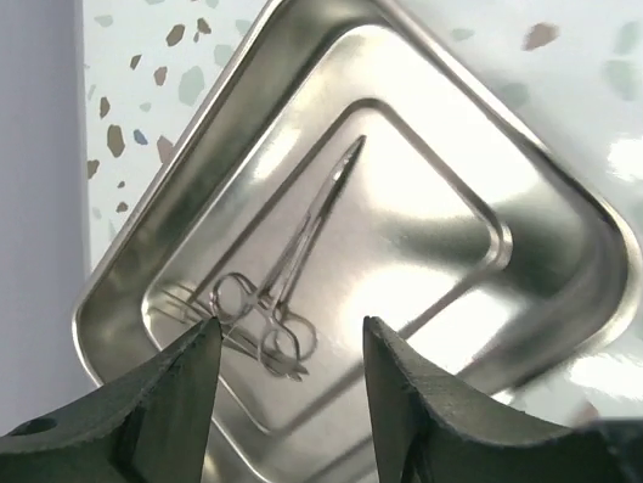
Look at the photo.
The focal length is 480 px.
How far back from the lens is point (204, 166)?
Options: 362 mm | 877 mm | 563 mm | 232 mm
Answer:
232 mm
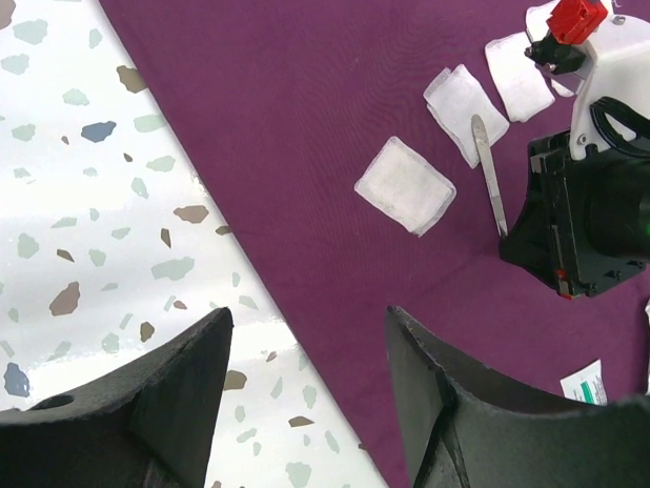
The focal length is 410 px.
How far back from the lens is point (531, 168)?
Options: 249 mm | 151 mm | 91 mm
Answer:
249 mm
